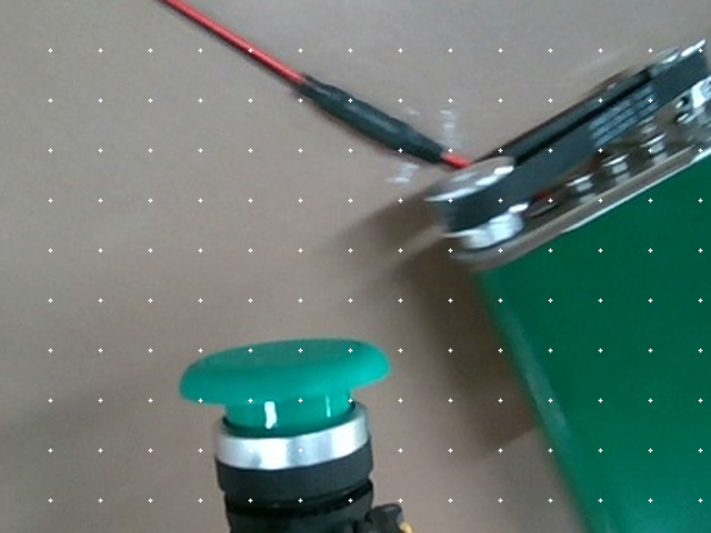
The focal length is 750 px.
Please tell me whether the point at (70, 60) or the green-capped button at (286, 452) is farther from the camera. point at (70, 60)
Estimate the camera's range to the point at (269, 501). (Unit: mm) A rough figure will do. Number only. 129
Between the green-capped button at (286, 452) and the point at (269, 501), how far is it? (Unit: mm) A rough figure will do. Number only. 10
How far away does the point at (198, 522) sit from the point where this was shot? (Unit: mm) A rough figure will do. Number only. 291
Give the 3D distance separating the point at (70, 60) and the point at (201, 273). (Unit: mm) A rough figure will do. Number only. 83
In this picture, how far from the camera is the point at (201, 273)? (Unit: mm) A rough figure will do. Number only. 276
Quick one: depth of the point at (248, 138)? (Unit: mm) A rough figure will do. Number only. 272
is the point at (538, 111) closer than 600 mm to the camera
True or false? true
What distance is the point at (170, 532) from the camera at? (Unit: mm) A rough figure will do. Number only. 289
